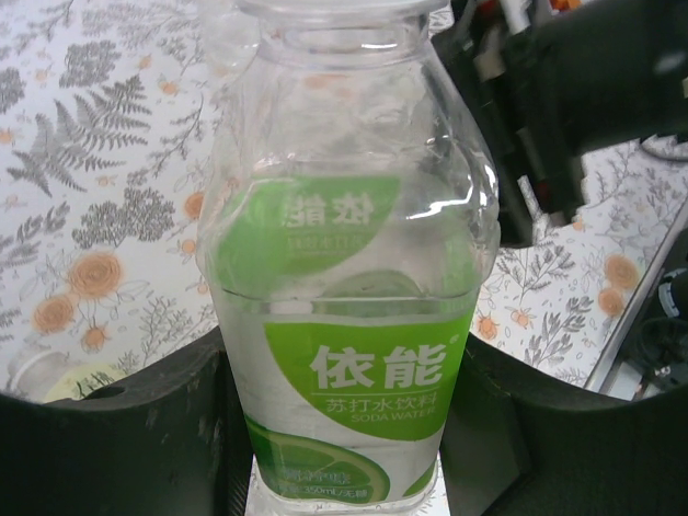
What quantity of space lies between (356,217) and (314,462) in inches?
2.52

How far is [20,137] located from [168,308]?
0.728ft

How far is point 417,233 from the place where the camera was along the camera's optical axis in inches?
2.93

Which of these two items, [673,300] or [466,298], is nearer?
[466,298]

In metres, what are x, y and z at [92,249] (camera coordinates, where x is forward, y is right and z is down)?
(0.363, -0.215, -0.007)

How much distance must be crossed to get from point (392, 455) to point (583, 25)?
159 mm

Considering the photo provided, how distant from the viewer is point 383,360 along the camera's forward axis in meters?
0.08

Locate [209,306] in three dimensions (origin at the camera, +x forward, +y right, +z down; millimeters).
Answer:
(361, -113, 41)

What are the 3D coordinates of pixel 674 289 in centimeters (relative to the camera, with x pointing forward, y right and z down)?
(42.5, 32.9, 3.2)

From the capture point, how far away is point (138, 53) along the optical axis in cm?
45.6

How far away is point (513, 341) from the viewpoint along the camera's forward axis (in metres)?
0.40

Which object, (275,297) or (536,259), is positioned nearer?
(275,297)

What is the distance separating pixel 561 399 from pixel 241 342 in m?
0.06

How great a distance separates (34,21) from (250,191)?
54.0 centimetres

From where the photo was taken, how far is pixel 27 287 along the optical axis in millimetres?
341

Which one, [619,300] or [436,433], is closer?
[436,433]

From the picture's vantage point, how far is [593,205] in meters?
0.48

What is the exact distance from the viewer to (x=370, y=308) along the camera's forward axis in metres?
0.07

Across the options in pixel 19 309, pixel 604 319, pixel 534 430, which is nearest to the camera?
pixel 534 430

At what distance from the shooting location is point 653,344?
16.04 inches

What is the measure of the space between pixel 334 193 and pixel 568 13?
0.488ft

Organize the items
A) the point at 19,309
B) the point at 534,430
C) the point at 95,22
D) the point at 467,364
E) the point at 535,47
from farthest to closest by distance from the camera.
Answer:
the point at 95,22, the point at 19,309, the point at 535,47, the point at 467,364, the point at 534,430

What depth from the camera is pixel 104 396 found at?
0.232 ft
